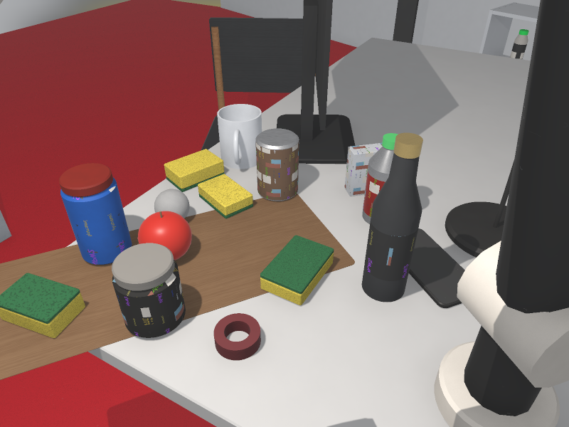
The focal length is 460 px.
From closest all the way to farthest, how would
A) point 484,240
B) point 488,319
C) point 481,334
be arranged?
point 488,319 < point 481,334 < point 484,240

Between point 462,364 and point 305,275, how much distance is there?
0.730 feet

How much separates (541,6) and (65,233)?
2.128m

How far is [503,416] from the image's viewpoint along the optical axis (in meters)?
0.457

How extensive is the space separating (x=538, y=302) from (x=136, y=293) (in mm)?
406

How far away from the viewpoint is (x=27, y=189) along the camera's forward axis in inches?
92.15

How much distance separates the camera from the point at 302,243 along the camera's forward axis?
2.234 ft

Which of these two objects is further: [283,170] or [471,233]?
[283,170]

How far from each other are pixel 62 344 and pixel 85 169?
23.4 cm

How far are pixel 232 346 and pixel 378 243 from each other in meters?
0.217

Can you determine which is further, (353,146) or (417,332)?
(353,146)

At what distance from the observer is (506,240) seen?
36.1 cm

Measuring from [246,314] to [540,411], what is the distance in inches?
13.23

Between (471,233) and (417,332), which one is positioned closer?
(417,332)

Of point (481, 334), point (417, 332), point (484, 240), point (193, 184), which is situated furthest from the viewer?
point (193, 184)

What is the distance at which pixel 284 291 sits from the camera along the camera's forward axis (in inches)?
24.41

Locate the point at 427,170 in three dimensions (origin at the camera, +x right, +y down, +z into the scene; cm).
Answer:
(28.3, -8.5, 90.8)

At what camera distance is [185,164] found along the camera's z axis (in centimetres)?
86.0

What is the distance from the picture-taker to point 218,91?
1904 mm

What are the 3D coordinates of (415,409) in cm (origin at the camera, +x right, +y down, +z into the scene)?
(14.3, 21.3, 50.0)

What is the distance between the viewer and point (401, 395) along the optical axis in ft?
1.686

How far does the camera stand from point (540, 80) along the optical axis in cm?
27.3

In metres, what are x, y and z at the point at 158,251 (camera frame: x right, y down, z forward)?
(-0.153, 0.046, 0.561)
